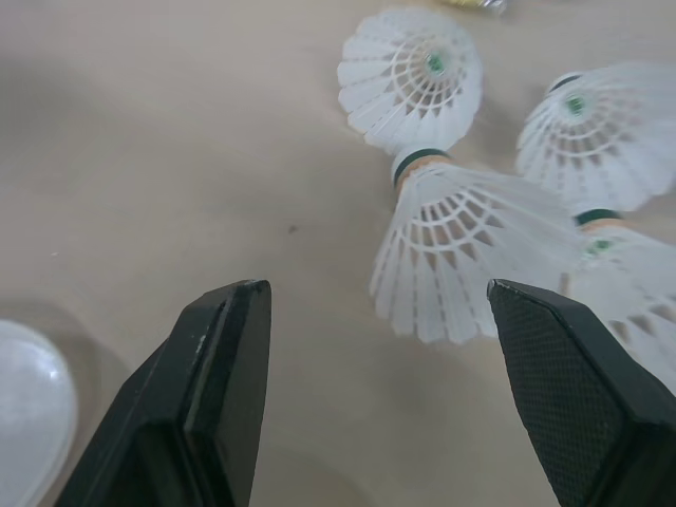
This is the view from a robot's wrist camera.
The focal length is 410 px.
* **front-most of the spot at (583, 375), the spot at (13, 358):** The spot at (583, 375)
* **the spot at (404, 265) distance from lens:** 14.9 centimeters
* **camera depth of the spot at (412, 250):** 15.2 centimeters
